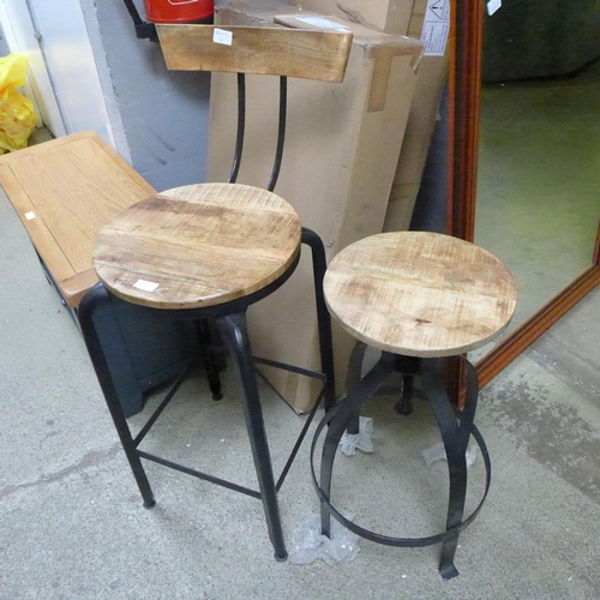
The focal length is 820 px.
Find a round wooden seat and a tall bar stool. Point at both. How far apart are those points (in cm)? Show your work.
Round wooden seat: at (198, 246), depth ~ 148.2 cm
Tall bar stool: at (216, 249), depth ~ 147.3 cm
Difference across the image ~ 3.4 cm
Depth difference = 148.2 - 147.3 = 0.9 cm
Distance = sqrt(difference across the image**2 + depth difference**2) = sqrt(3.4**2 + 0.9**2) = 3.5 cm
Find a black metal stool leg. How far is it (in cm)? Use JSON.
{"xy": [255, 425], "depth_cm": 148.1}
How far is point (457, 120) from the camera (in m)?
1.668
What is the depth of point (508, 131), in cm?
193.4
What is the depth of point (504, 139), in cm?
193.6
